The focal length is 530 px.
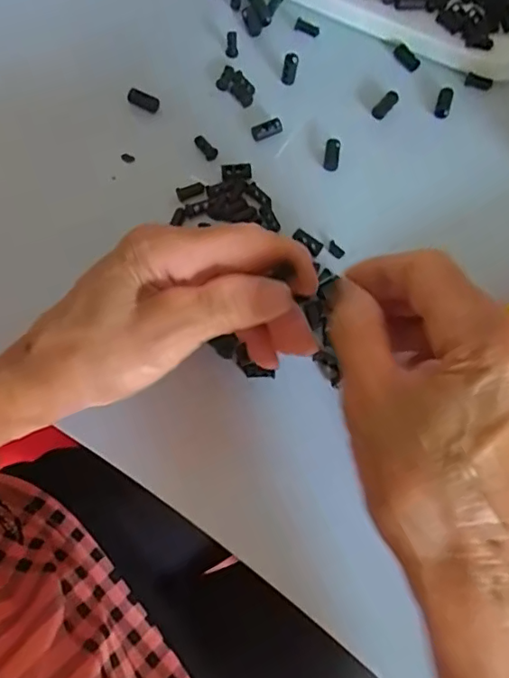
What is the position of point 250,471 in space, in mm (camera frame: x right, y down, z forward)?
(-2, 74, 296)

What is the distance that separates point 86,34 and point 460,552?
40.7 centimetres

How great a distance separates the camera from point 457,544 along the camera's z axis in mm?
161

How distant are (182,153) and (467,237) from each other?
179 mm

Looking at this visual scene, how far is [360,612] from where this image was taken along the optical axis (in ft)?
0.92

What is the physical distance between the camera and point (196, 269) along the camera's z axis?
22.0cm

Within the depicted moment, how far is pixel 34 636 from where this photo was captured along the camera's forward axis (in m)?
0.28

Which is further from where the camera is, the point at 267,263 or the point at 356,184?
the point at 356,184

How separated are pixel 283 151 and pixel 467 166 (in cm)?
11.5

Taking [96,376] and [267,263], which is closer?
[96,376]

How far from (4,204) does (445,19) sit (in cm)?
39.8

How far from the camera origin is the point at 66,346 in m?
0.20

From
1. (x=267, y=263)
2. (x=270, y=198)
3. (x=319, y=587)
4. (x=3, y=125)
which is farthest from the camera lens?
(x=3, y=125)

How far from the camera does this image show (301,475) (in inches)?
11.70

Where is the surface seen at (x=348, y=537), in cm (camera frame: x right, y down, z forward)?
(5.1, 10.9, 29.2)

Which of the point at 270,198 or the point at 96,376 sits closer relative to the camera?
the point at 96,376

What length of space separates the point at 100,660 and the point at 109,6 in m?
0.43

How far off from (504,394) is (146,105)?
10.86 inches

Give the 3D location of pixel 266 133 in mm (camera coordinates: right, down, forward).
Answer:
(7, -126, 329)

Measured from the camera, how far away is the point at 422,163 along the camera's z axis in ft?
1.09

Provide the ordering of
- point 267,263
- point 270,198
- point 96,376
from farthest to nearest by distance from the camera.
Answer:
point 270,198 > point 267,263 > point 96,376

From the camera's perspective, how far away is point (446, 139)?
33.6 cm

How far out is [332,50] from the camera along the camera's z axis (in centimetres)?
34.7
